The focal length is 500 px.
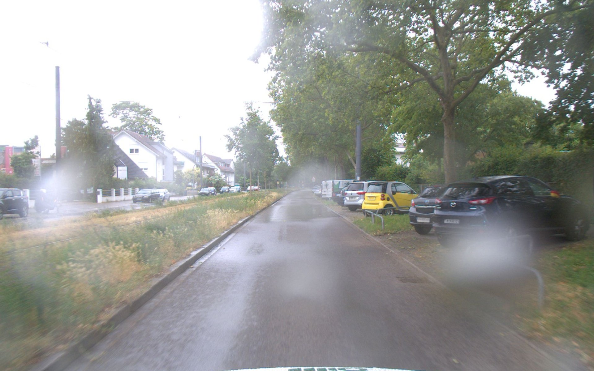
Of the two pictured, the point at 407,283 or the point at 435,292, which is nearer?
the point at 435,292

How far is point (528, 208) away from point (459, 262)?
2425mm

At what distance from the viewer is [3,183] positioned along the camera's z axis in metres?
35.4

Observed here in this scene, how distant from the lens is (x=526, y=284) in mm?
7141

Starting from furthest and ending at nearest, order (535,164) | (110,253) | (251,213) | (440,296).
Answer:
(251,213)
(535,164)
(110,253)
(440,296)

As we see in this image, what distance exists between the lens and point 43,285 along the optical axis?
170 inches

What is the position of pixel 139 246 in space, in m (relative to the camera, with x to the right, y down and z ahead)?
(-2.73, 1.02, 8.40)

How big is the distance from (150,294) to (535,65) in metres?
15.4

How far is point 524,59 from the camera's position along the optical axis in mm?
15322

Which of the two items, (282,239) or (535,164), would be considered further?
(535,164)

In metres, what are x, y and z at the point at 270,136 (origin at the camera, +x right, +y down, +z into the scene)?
(-2.59, -3.56, 40.95)

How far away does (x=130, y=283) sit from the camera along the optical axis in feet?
22.2

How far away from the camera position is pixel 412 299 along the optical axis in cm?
680

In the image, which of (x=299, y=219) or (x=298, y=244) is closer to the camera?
(x=298, y=244)

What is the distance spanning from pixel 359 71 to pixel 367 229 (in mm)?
10716

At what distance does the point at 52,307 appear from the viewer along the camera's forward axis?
4.57m

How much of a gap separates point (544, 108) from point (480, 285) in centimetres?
1002

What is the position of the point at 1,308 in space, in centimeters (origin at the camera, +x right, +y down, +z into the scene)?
(-265, 106, 440)

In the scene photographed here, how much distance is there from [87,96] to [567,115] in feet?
162

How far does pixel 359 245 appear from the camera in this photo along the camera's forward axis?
12646 mm

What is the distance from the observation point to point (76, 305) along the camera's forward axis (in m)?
5.01

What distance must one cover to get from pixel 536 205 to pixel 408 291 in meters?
4.98

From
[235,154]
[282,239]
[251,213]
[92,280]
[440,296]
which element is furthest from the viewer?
[235,154]
